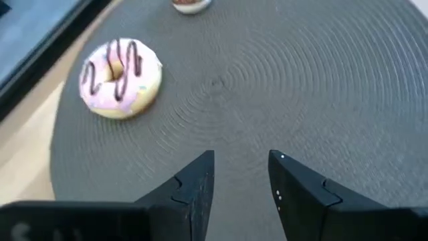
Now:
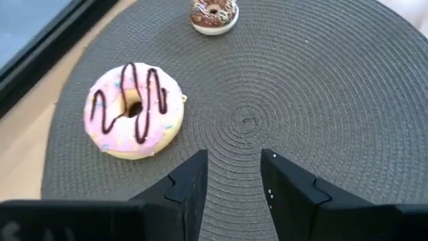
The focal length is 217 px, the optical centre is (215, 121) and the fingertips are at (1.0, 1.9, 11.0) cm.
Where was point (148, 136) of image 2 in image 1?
[125, 95]
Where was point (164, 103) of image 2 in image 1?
[139, 68]
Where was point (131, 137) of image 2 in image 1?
[112, 96]
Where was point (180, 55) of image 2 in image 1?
[163, 33]
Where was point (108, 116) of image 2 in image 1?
[95, 81]
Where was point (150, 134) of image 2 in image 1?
[127, 93]
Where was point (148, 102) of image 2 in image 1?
[126, 68]
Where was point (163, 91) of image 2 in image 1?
[139, 58]
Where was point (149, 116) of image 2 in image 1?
[127, 79]
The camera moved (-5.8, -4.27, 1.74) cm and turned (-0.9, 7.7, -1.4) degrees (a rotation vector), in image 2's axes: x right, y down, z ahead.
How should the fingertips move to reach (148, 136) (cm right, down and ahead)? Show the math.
Match in image 1: (125, 95)
Lens distortion: small
Without the rotation = (125, 95) rotated by (0.9, -7.7, 1.4) degrees = (89, 87)
Disparity in x = 89 - 148 = -59 px
Pixels from centre = 89 - 215 = -126 px
Depth = (focal length * move right - pixels from centre * move ahead) / disparity = (217 * (-5.8) - (-126) * 1.74) / (-59) = (-1258.6 - (-219.24)) / (-59) = -1039.36 / (-59) = 17.6 cm
Right of the camera = (x - centre x) * depth / focal length = (148 - 215) * 17.6 / 217 = -5.4 cm
Down from the camera = (y - centre y) * depth / focal length = (136 - 121) * 17.6 / 217 = 1.2 cm
Offset = (right, down, depth) - fingertips = (-5.4, 1.2, 17.6) - (1.0, 1.9, 11.0) = (-6.4, -0.7, 6.6) cm
Between the fingers? no
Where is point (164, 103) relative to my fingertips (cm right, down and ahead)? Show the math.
Match in image 1: (139, 68)
Lens distortion: small
Without the rotation = (139, 68) rotated by (0.9, -7.7, 1.4) degrees = (106, 59)
Disparity in x = 106 - 164 = -58 px
Pixels from centre = 106 - 215 = -109 px
Depth = (focal length * move right - pixels from centre * move ahead) / disparity = (217 * (-5.8) - (-109) * 1.74) / (-58) = (-1258.6 - (-189.66)) / (-58) = -1068.94 / (-58) = 18.4 cm
Right of the camera = (x - centre x) * depth / focal length = (164 - 215) * 18.4 / 217 = -4.3 cm
Down from the camera = (y - centre y) * depth / focal length = (103 - 121) * 18.4 / 217 = -1.5 cm
Offset = (right, down, depth) - fingertips = (-4.3, -1.5, 18.4) - (1.0, 1.9, 11.0) = (-5.3, -3.4, 7.4) cm
Between the fingers? no
